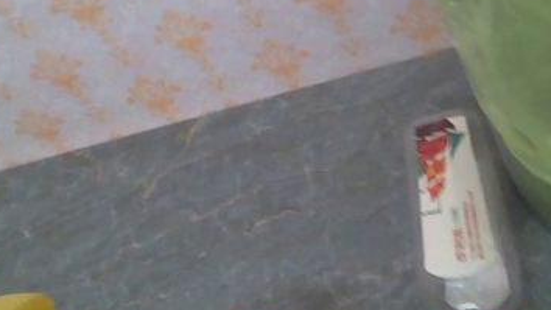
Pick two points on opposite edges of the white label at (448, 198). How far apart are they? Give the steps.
Real size ≈ 4.2 cm
Opposite edges: (419, 206), (483, 190)
Apparent size = √((483 − 419)² + (206 − 190)²) = 66 px
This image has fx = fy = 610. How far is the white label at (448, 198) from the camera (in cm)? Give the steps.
Distance from the camera = focal length × real size / apparent size = 610 × 4.2 / 66 = 38.8 cm
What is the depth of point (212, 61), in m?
0.594
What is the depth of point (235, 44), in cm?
58.0
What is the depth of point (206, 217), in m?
0.537
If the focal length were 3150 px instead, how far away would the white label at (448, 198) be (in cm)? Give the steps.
Distance from the camera = focal length × real size / apparent size = 3150 × 4.2 / 66 = 200.5 cm
